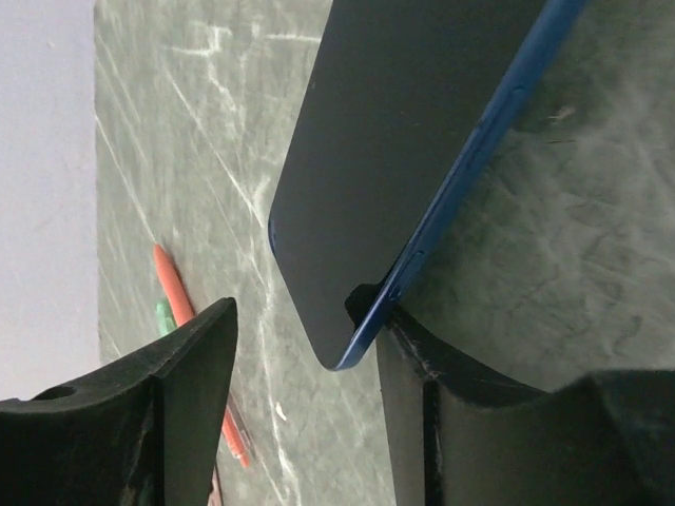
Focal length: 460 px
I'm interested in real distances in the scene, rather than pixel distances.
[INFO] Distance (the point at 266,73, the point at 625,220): 13.0 cm.
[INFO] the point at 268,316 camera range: 21.3 cm.
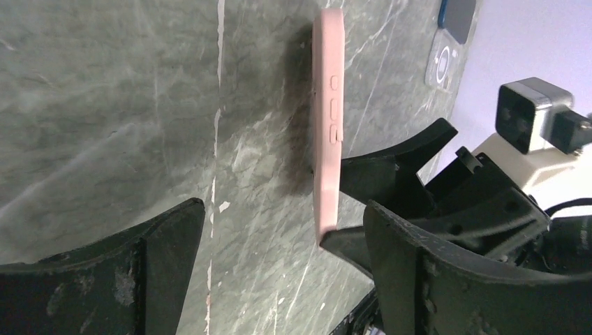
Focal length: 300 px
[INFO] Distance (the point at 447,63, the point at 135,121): 50.3 cm.
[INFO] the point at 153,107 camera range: 14.0 cm.
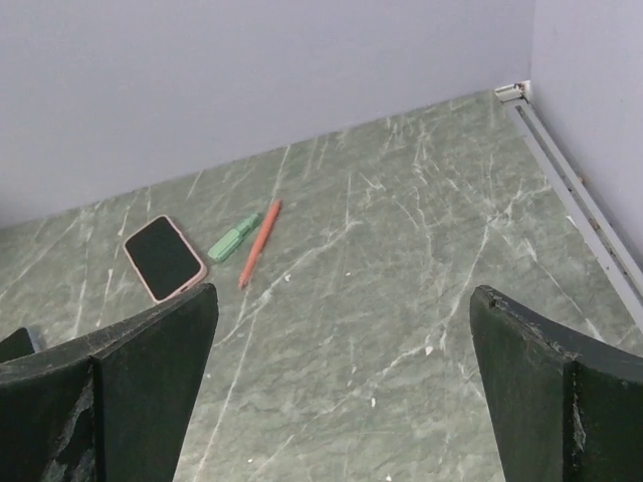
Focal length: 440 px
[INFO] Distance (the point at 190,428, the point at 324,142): 43.2 cm.
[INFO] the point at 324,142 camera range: 67.8 cm.
